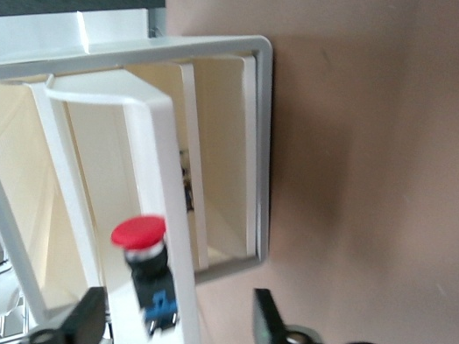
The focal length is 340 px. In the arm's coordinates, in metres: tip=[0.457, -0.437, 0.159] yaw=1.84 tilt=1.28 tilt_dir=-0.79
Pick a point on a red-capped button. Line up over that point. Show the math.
Red-capped button: pixel (141, 232)
Where the gripper would land: (431, 235)
Error right in the image ≈ -0.066 m
Error up in the image ≈ 0.001 m
Image right, in the arm's axes = (cos(yaw), sin(yaw)) = (cos(1.84), sin(1.84)) = (-0.266, 0.964)
Image up, in the arm's axes = (-sin(yaw), cos(yaw)) = (-0.964, -0.266)
Move = error right · image right + error up · image up = -0.066 · (-0.266, 0.964) + 0.001 · (-0.964, -0.266) = (0.017, -0.064) m
New position = tip + move = (0.457, -0.437) + (0.017, -0.064) = (0.474, -0.501) m
Length of the move = √(0.017² + (-0.064)²) = 0.066 m
Already lined up (within 0.02 m)? 0.066 ≥ 0.02, so no
